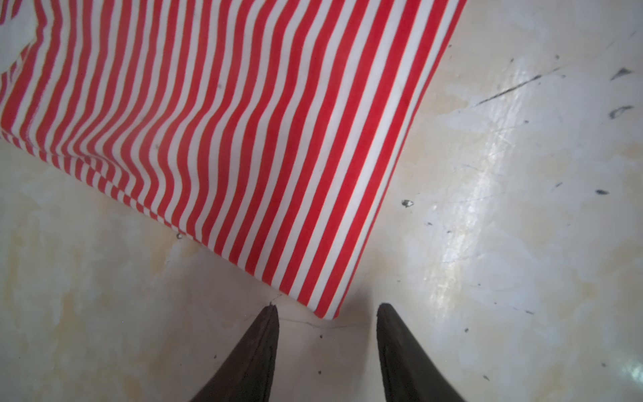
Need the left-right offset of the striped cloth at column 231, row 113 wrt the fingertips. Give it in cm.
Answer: Left by 4.7 cm.
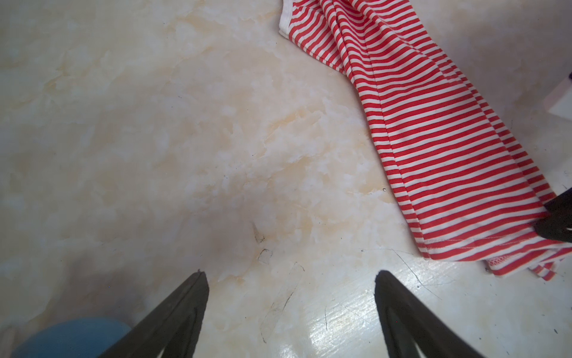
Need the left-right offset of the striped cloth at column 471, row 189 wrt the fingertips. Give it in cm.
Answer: Right by 19.3 cm.
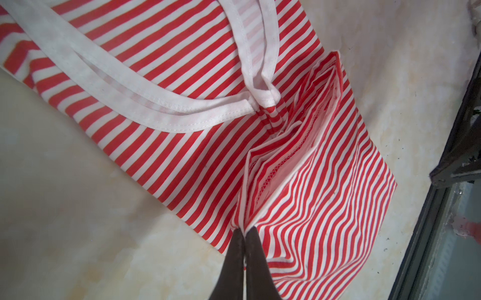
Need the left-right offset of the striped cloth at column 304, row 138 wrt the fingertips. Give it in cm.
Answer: Right by 5.1 cm.
